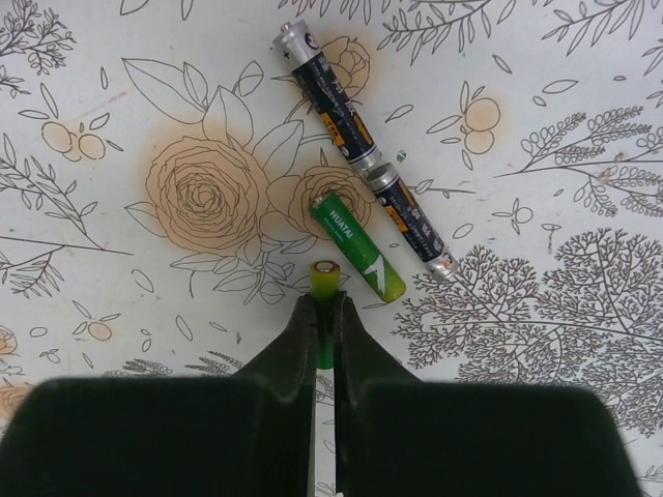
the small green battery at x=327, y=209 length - 1.7 in
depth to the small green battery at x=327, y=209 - 4.9 in
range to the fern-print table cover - 5.0 in
